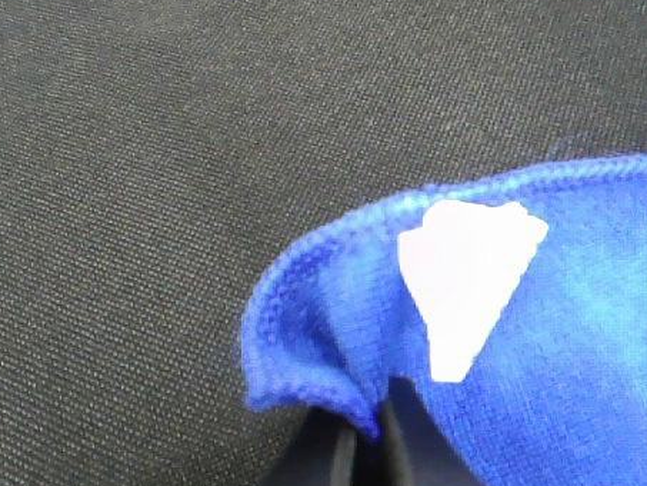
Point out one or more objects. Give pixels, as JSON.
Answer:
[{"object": "small white tag", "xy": [466, 276]}]

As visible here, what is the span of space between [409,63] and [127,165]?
0.105 m

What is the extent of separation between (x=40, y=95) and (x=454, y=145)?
15.4cm

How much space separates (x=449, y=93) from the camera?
0.795ft

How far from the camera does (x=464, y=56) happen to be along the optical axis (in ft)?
0.824

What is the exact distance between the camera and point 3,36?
0.290 m

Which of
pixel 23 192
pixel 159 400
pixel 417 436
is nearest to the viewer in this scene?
pixel 417 436

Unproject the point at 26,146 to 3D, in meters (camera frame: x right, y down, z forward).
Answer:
(-0.103, -0.034, 0.255)

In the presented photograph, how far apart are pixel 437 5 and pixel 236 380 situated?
0.162 m

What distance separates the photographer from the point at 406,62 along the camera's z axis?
254 mm

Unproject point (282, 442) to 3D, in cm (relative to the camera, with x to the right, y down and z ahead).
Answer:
(-1.1, 5.1, 18.3)

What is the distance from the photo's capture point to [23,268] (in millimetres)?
228

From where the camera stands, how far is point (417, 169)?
227 millimetres

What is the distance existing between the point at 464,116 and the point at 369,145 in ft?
0.111

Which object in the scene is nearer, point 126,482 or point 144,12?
point 126,482

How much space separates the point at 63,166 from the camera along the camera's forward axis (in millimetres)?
248

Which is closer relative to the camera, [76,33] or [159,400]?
[159,400]

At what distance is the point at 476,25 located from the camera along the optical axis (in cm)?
25.9
